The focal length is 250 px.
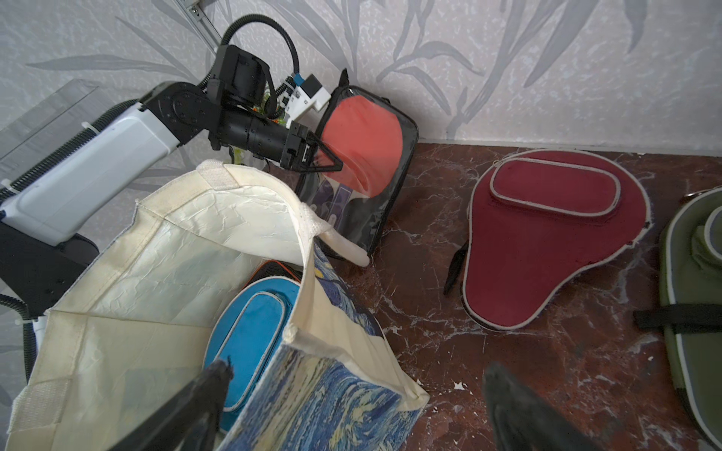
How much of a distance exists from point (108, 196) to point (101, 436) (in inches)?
9.49

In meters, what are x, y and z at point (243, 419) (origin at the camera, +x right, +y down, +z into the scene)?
(-0.048, 0.079, 0.112)

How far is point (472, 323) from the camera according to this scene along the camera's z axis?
35.0 cm

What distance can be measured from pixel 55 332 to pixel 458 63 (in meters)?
0.637

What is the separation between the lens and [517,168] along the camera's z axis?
0.389 metres

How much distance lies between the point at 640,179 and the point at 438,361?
37.0cm

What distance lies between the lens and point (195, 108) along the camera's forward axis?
13.02 inches

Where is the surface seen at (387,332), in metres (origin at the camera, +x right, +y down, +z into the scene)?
(0.053, 0.151, 0.388)

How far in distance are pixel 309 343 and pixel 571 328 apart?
338mm

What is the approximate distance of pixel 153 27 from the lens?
1.971ft

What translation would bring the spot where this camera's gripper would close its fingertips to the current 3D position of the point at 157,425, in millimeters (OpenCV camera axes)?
(-51, -3, -30)

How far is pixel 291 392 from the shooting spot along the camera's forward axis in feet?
0.441

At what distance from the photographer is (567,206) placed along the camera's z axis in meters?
0.332

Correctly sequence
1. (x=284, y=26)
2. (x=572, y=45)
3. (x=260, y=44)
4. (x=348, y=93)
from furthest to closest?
1. (x=260, y=44)
2. (x=284, y=26)
3. (x=348, y=93)
4. (x=572, y=45)

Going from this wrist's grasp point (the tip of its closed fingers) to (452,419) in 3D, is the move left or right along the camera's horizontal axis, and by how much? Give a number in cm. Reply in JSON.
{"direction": "right", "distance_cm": 12.1}

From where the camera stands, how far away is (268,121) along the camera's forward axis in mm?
399

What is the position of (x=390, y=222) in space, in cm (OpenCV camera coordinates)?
(7.4, -0.9, 49.5)

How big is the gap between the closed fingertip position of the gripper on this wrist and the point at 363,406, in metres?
0.142

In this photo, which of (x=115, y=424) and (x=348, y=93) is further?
(x=348, y=93)

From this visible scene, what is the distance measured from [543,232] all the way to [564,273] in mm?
57

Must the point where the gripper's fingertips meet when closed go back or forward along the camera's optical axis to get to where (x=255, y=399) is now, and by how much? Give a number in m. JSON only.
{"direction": "forward", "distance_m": 0.020}

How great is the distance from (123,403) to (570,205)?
58.8 centimetres

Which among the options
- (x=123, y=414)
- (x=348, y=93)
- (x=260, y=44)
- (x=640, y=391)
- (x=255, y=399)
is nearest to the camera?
(x=255, y=399)

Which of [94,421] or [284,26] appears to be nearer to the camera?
[94,421]

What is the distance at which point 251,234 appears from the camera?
0.368m

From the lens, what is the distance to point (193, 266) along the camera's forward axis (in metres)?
0.355

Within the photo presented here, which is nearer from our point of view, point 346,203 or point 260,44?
point 346,203
